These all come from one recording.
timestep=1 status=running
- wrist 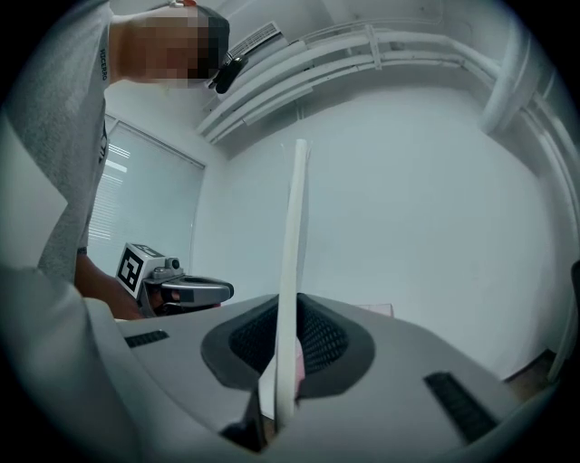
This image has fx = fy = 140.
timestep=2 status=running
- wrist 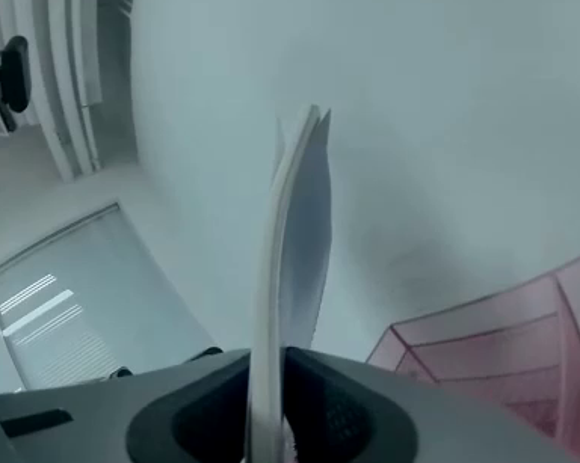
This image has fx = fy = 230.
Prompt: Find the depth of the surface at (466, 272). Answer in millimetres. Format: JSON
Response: {"value_mm": 352}

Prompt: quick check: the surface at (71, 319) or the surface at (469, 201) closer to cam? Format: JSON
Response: {"value": "surface at (469, 201)"}

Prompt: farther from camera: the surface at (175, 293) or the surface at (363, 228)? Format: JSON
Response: {"value": "surface at (175, 293)"}

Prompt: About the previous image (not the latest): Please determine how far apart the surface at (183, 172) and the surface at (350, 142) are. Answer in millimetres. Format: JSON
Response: {"value_mm": 1517}

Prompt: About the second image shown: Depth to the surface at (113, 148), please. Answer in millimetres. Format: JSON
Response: {"value_mm": 1418}

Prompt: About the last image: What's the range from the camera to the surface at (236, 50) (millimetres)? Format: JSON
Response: {"value_mm": 445}

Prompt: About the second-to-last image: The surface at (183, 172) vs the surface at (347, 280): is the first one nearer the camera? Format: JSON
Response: {"value": false}

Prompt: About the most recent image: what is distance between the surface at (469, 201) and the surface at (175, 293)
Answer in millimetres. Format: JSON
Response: {"value_mm": 1408}

